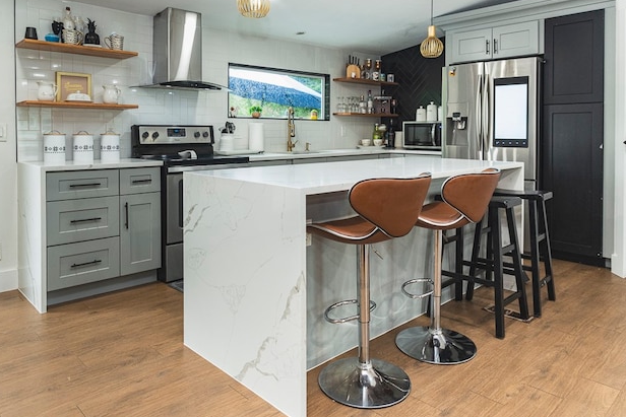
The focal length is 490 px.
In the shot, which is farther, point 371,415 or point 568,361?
point 568,361

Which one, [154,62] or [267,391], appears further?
[154,62]

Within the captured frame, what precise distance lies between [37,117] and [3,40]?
560 millimetres

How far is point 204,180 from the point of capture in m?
2.34

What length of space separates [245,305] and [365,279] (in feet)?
1.76

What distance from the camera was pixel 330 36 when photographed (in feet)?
17.2

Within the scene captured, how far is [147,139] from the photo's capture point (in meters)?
4.15

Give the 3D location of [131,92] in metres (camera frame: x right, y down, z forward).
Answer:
(-1.55, -0.99, 4.17)

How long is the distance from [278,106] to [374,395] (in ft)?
13.0

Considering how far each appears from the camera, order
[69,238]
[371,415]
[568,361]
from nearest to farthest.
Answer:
[371,415]
[568,361]
[69,238]

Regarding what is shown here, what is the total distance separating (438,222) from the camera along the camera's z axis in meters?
2.39

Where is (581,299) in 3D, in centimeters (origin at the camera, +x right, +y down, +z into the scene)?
(180, 61, 327)

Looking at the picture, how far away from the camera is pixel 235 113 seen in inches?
198

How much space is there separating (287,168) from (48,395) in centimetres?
156

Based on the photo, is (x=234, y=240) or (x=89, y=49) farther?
(x=89, y=49)

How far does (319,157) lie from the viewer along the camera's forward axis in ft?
16.2

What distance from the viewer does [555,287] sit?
3.52 m

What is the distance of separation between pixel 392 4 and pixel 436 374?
10.8 feet

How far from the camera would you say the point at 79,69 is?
3856 millimetres

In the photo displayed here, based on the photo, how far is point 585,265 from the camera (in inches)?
164

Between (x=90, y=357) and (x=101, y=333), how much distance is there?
0.33m

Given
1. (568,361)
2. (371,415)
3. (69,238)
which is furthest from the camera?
(69,238)

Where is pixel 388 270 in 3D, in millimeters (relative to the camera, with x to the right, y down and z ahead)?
(425, 348, 2745)
